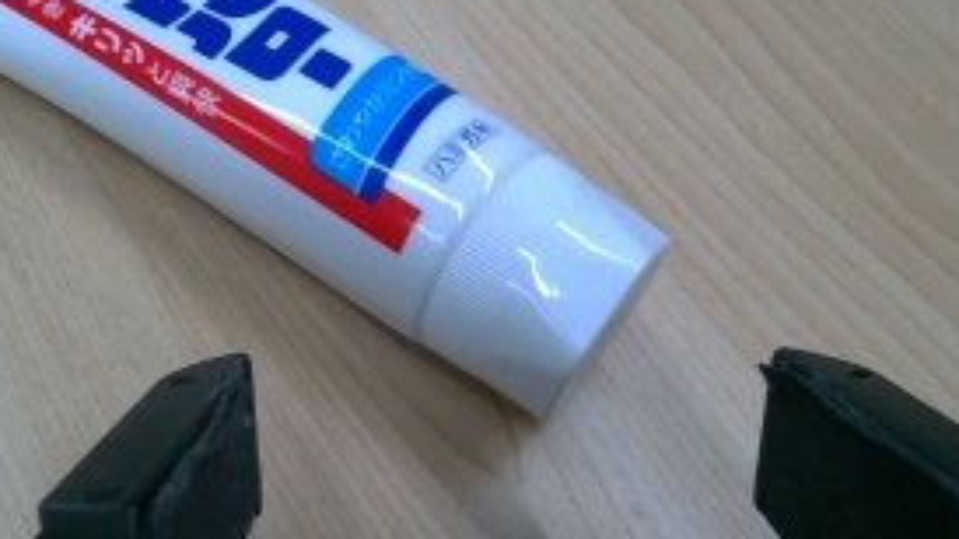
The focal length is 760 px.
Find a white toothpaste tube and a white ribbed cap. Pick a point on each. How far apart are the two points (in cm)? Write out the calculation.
White toothpaste tube: at (120, 15), depth ≈ 13.7 cm
White ribbed cap: at (558, 250), depth ≈ 11.3 cm
Difference in the image plane ≈ 8.8 cm
Depth difference = 13.7 - 11.3 = 2.4 cm
Straight-line distance = sqrt(difference in the image plane^2 + depth difference^2) = sqrt(8.8^2 + 2.4^2) = 9.1 cm
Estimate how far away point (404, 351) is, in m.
0.146
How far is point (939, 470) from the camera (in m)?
0.067
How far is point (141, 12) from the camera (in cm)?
13.7
